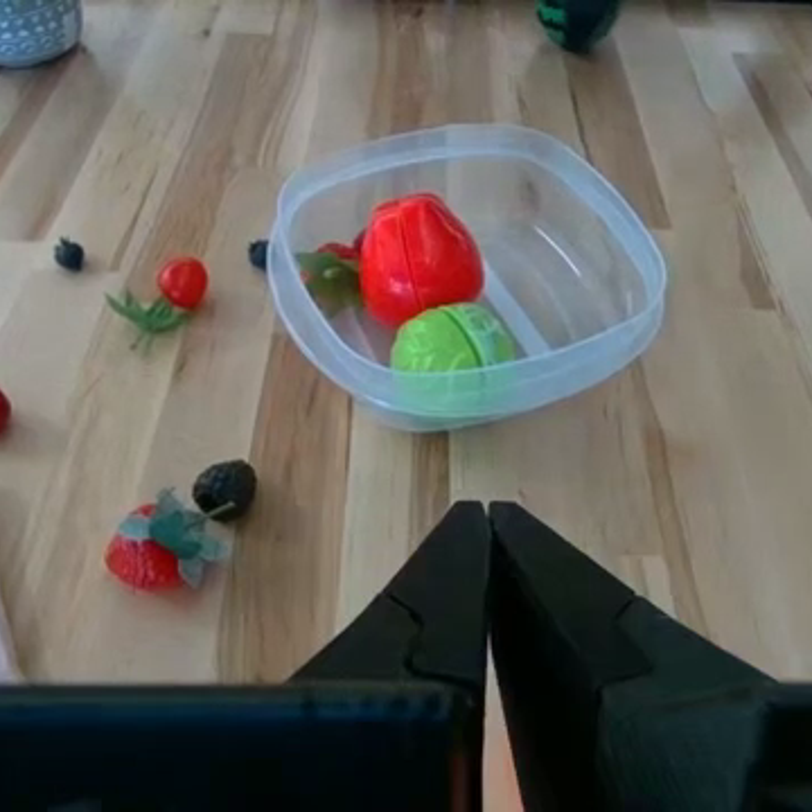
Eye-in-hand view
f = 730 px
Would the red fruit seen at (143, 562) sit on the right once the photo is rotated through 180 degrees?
yes
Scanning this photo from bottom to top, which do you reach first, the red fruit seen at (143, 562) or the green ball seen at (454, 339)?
the red fruit
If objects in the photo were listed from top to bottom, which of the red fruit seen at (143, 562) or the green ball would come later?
the red fruit
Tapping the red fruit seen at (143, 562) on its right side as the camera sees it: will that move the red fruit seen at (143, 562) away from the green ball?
yes
